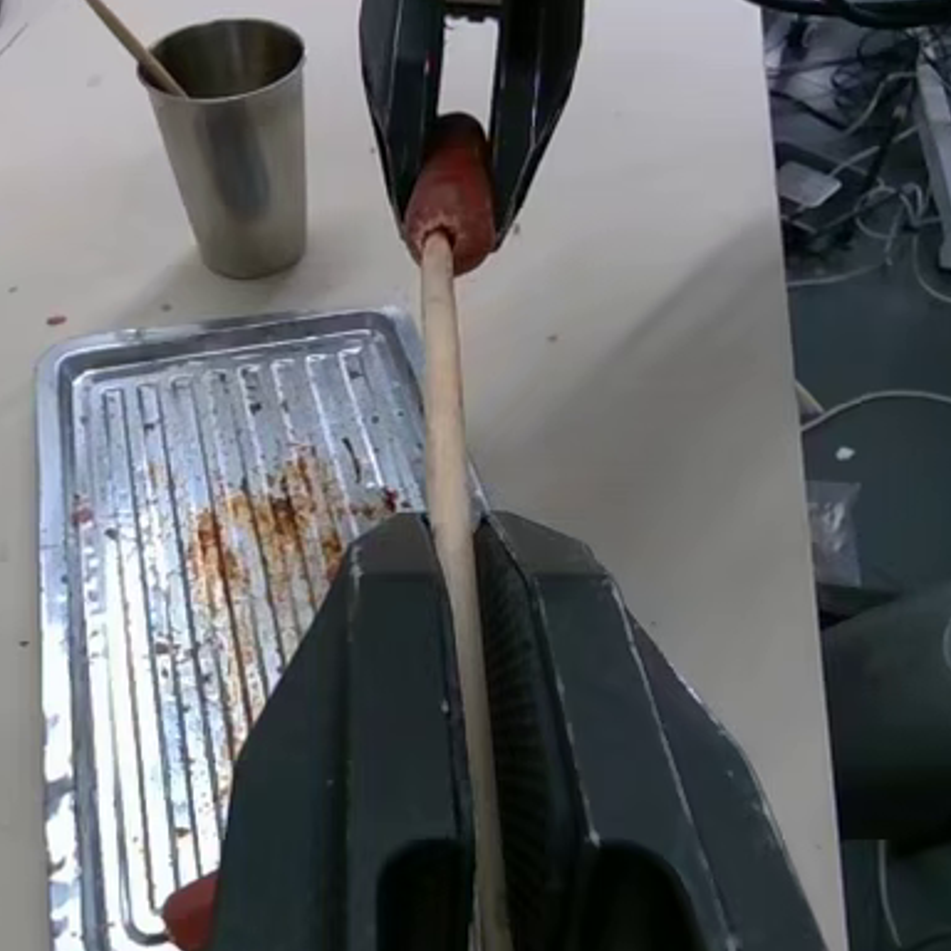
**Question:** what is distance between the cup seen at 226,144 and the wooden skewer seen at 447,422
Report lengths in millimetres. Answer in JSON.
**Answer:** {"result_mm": 278}

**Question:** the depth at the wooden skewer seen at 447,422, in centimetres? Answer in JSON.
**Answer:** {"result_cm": 10.8}

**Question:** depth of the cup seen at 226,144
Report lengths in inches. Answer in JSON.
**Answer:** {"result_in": 13.9}

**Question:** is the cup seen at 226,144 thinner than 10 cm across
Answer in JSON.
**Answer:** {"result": true}

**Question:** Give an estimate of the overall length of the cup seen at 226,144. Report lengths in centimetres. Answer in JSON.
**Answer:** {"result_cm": 9.6}

